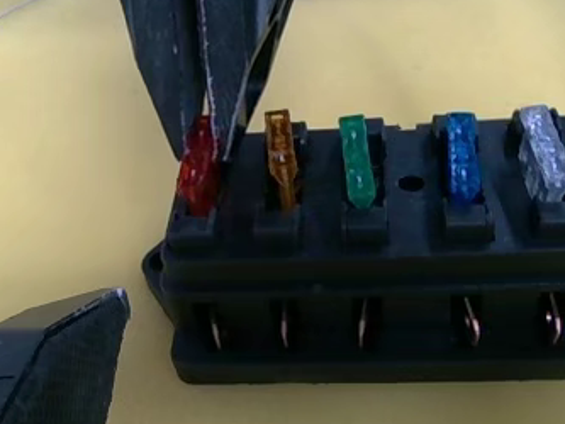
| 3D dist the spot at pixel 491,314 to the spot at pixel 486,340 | 0.5 centimeters |
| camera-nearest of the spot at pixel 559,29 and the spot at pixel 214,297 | the spot at pixel 214,297 |
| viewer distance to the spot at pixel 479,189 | 11.8 centimeters |
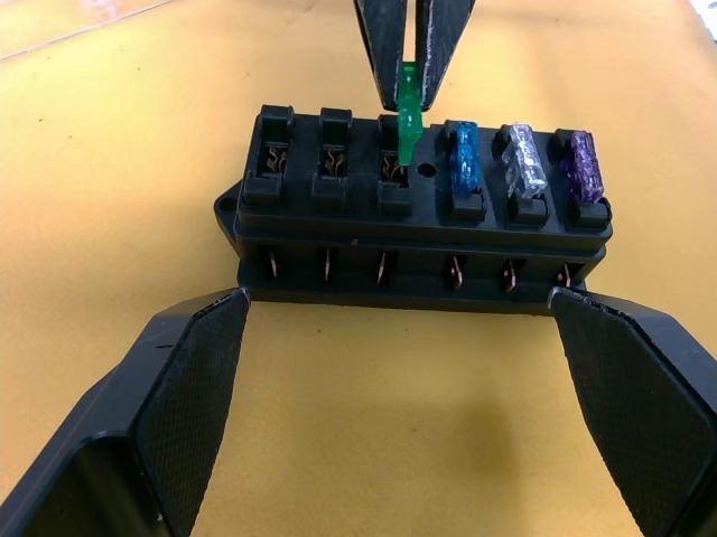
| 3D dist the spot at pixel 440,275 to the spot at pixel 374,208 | 2.7 centimeters |
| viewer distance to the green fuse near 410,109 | 9.5 centimeters |
